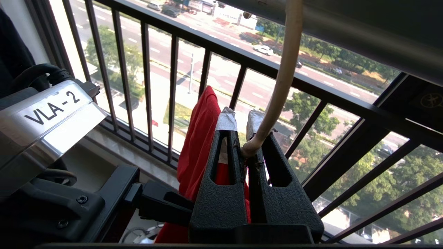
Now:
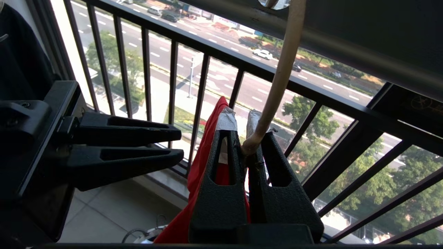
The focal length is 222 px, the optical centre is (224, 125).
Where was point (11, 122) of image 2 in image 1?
moved
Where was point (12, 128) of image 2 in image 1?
moved
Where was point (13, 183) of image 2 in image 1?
on the gripper
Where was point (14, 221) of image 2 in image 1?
on the gripper
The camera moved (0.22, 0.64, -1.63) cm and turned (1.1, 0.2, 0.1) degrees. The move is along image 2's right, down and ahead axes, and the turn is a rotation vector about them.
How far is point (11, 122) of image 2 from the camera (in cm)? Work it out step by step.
In image 1: it moved, so can't triangulate
Depth ~ 12.4 cm
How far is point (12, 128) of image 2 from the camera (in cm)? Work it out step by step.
In image 1: it moved, so can't triangulate
Depth ~ 12.0 cm
